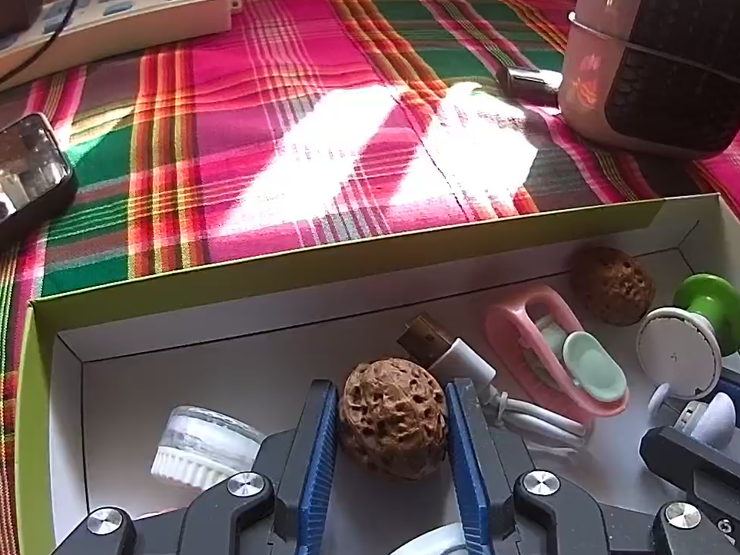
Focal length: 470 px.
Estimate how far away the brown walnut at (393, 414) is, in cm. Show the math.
Real span ≈ 2.9 cm
Edge pixels: (393, 357), (393, 476)
Span in pixels = 476 - 357 = 119 px
Distance from the camera = focal length · real span / span in pixels = 470 · 2.9 / 119 = 11.5 cm
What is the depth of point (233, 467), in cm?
9.1
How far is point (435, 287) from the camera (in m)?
0.145
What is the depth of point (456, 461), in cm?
9.8
